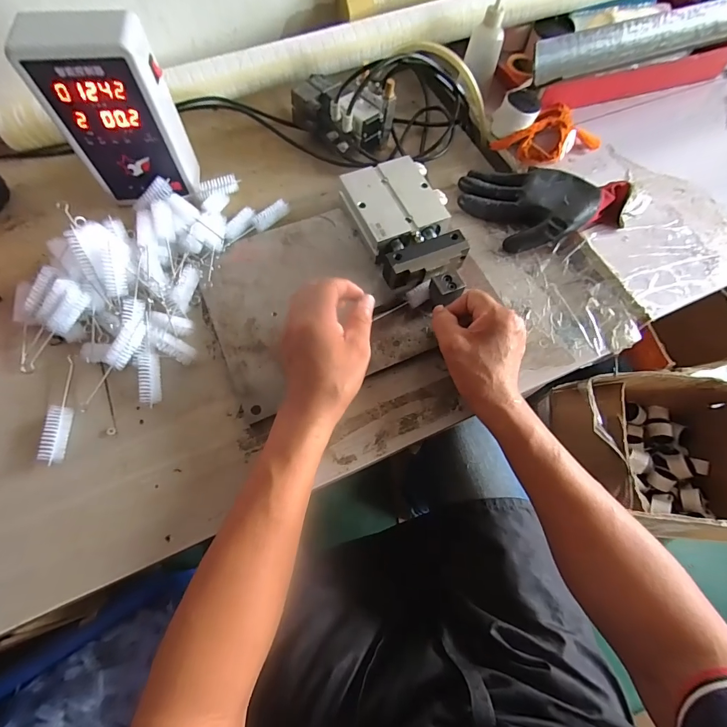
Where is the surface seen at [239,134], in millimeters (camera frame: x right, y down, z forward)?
(-187, -344, 570)

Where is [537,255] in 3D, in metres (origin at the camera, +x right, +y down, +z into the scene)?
(0.223, -0.139, 0.487)

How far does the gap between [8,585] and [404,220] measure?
1.678ft

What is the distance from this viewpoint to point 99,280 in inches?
15.49

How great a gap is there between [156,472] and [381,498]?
0.757m

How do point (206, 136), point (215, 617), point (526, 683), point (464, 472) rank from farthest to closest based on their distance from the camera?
point (206, 136) > point (464, 472) > point (526, 683) > point (215, 617)

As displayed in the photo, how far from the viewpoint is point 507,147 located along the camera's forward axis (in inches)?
21.16

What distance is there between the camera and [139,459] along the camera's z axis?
37.4 centimetres

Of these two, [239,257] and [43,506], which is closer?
[43,506]

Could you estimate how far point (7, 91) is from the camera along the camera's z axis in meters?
0.481

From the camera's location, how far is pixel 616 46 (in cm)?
51.6

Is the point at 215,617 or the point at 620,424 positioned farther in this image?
the point at 620,424

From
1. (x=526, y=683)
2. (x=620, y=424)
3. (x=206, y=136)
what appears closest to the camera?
(x=526, y=683)

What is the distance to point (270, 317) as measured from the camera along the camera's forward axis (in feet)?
1.412

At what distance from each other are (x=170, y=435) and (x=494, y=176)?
1.672 ft

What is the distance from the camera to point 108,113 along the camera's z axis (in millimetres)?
391

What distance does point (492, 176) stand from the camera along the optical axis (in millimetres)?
513

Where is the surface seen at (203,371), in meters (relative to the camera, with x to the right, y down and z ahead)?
(-0.172, 0.009, 0.409)

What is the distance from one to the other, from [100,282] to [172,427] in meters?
0.170

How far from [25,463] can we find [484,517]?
499mm

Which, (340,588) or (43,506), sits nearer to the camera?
(43,506)

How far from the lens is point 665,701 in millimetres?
272

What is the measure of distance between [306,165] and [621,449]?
0.795 meters
